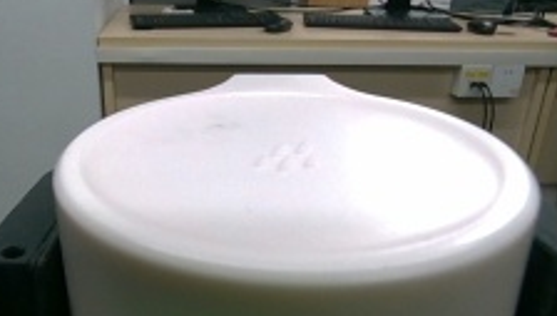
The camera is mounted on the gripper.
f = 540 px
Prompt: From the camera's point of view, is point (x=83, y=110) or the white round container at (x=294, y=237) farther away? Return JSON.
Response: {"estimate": "point (x=83, y=110)"}

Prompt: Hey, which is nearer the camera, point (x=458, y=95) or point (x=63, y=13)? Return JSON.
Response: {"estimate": "point (x=63, y=13)"}

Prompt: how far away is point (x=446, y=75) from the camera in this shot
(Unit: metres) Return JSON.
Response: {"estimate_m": 1.47}

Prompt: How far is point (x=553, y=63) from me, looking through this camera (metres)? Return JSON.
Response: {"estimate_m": 1.47}

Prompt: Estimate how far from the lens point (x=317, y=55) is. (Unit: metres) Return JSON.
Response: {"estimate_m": 1.34}

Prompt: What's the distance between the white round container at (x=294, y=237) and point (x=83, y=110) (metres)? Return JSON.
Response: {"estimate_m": 1.34}

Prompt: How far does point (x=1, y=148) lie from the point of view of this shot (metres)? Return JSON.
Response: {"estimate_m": 1.29}

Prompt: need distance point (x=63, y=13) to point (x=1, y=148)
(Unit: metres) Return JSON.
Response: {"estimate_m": 0.38}

